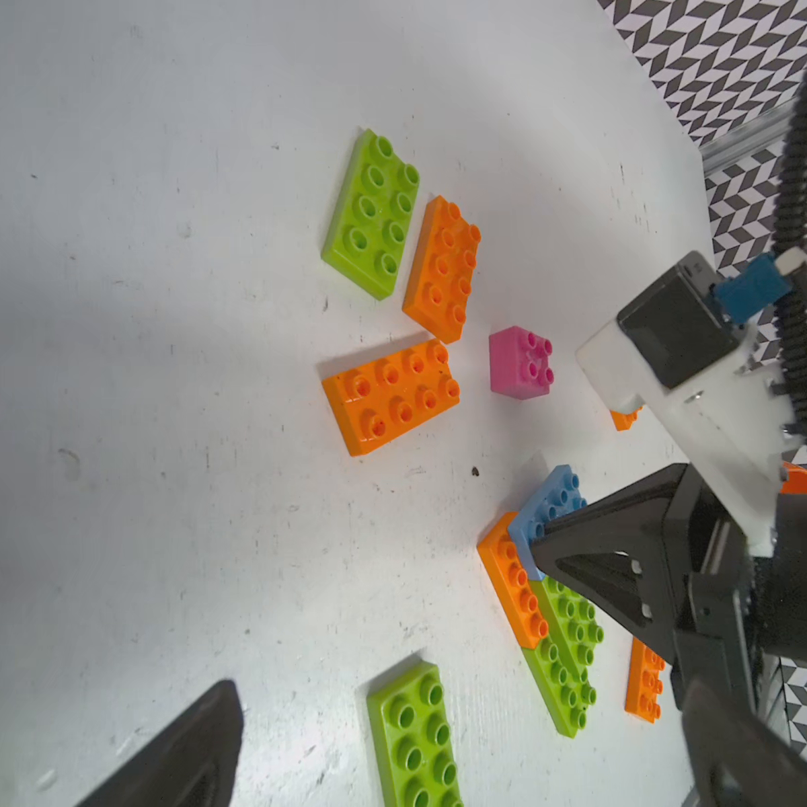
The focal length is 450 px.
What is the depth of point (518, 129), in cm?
31.1
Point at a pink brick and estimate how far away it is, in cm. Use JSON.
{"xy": [520, 351], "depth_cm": 25.3}
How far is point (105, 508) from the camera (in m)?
0.128
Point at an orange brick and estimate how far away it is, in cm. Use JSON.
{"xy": [399, 391], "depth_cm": 19.8}
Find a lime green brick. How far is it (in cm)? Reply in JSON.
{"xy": [382, 183], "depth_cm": 19.9}
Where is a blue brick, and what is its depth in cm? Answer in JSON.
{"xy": [557, 497], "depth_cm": 26.8}
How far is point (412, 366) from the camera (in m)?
0.206
